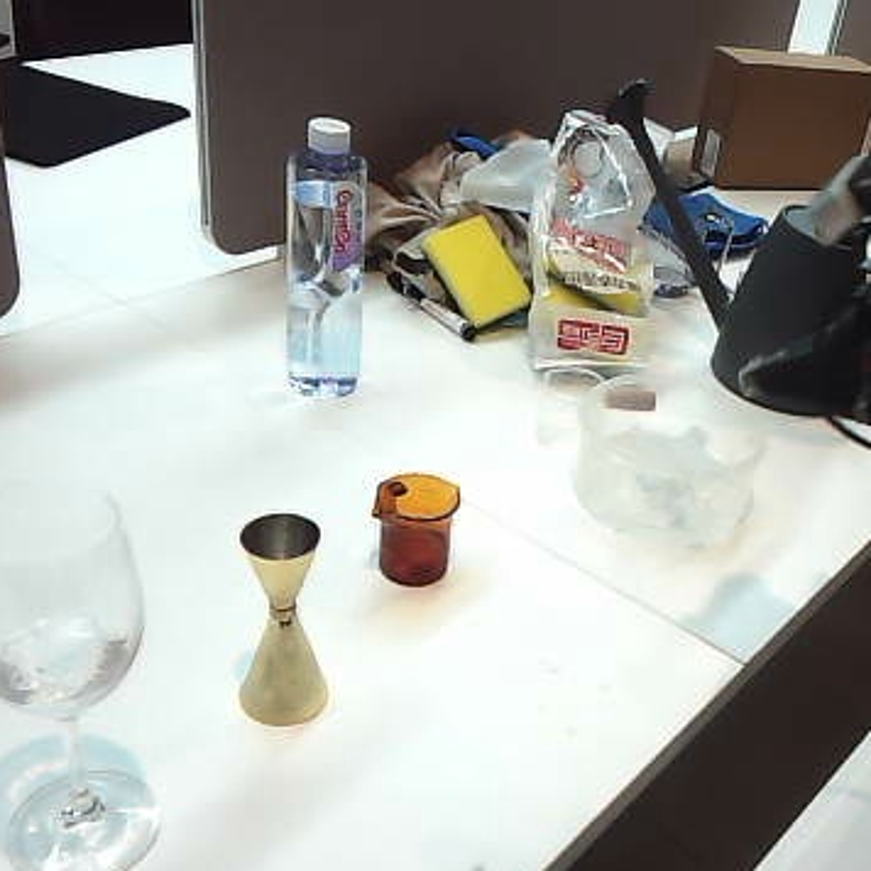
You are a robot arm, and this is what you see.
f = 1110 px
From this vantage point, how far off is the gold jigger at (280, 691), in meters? It's 0.664 meters away.
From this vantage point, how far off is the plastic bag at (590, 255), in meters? It's 1.098 meters away.
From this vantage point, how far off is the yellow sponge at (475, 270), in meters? It's 1.122 meters away.
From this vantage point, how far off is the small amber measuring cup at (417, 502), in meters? It's 0.764 meters away.
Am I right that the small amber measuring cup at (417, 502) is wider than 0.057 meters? No.
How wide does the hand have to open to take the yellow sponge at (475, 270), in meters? Best guess: 0.069 meters.
